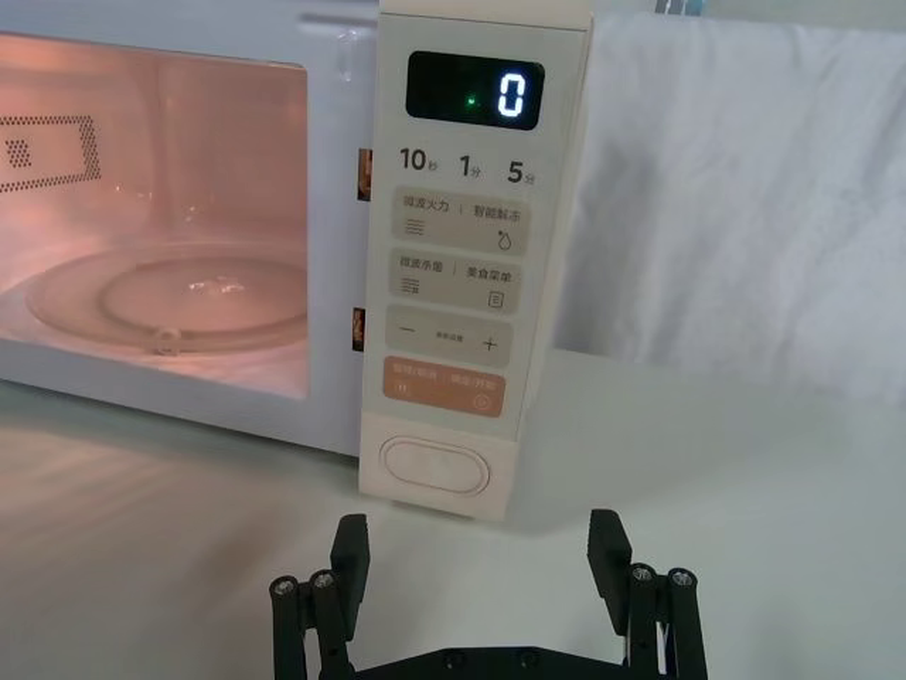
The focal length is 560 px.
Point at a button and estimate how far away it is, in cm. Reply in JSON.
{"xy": [435, 465], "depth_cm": 28.6}
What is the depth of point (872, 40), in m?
0.48
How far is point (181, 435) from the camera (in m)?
0.35
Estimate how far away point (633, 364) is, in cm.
52.2
